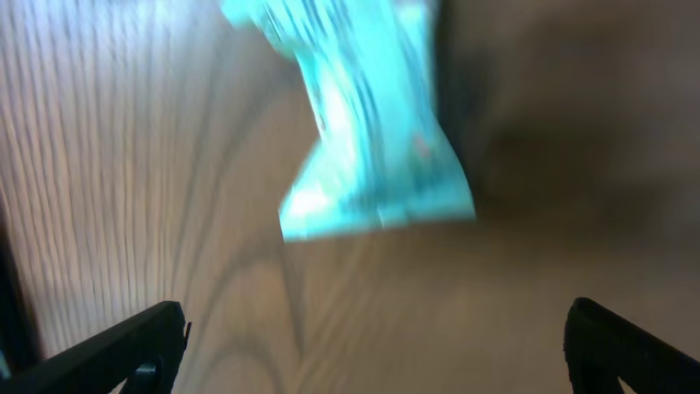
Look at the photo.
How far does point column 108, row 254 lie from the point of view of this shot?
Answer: Roughly 219 mm.
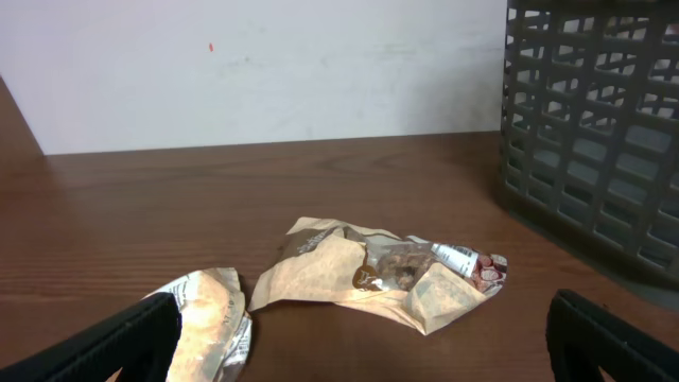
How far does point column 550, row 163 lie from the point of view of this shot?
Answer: Roughly 325 mm.
